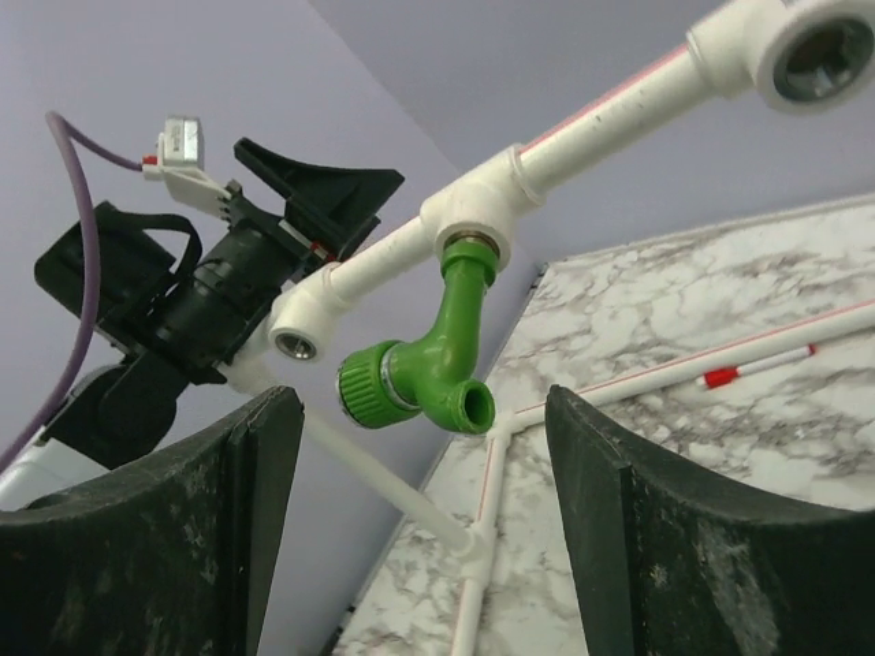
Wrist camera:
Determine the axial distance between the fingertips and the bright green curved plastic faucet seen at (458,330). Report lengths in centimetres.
6.2 centimetres
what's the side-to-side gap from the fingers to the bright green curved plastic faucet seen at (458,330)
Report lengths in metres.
Right: 0.013 metres
